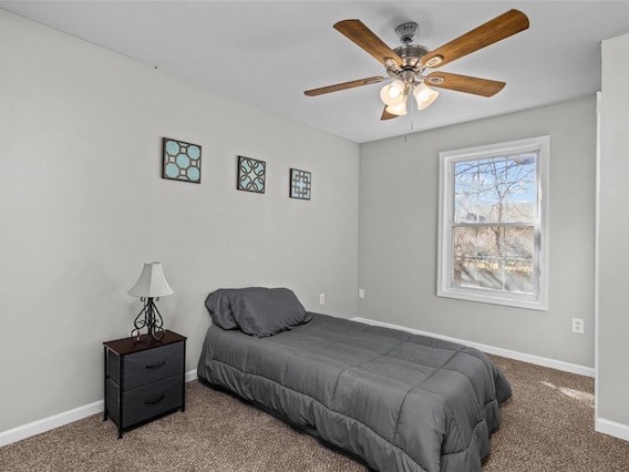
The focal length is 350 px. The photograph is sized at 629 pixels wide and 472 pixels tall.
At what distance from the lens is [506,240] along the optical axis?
371 cm

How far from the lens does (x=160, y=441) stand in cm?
210

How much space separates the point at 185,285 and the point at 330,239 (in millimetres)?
1999

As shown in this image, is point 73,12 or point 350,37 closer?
point 350,37

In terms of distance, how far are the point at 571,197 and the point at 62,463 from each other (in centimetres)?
426

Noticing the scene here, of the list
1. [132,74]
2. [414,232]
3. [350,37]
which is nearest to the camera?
[350,37]

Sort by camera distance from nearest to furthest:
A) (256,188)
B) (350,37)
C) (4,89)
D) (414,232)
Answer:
1. (350,37)
2. (4,89)
3. (256,188)
4. (414,232)

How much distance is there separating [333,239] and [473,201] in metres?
1.67

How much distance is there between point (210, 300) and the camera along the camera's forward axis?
3005 mm

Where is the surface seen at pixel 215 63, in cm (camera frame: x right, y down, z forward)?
(-74, -128, 261)

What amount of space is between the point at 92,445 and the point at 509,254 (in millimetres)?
3860

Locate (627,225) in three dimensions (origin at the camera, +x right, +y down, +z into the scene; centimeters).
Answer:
(195, -7, 220)

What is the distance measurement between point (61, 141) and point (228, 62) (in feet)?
4.10

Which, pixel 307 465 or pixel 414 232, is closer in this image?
pixel 307 465

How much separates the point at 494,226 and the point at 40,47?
4104 millimetres

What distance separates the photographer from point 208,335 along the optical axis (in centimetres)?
291

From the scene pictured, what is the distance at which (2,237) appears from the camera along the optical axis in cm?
201

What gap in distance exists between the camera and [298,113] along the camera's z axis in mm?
3657

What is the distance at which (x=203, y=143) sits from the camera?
3010mm

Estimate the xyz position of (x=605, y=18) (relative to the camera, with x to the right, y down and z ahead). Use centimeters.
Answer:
(166, -124, 202)

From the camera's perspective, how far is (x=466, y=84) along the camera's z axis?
2126 millimetres

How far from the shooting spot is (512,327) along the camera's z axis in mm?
3586

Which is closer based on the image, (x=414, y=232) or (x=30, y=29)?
(x=30, y=29)
